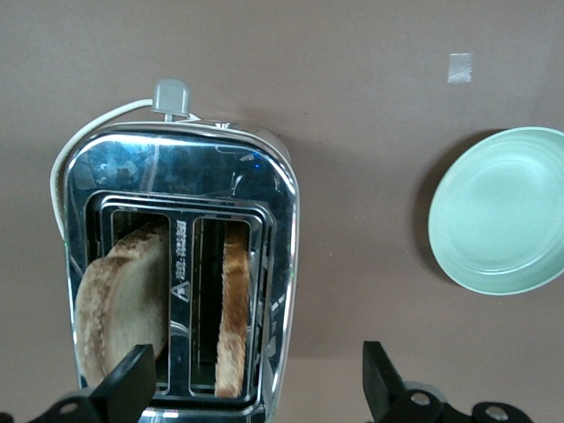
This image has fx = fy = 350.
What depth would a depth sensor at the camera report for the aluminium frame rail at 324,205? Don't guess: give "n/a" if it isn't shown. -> n/a
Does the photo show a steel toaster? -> yes
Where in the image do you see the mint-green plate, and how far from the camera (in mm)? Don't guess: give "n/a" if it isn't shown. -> 508,215, 413 millimeters
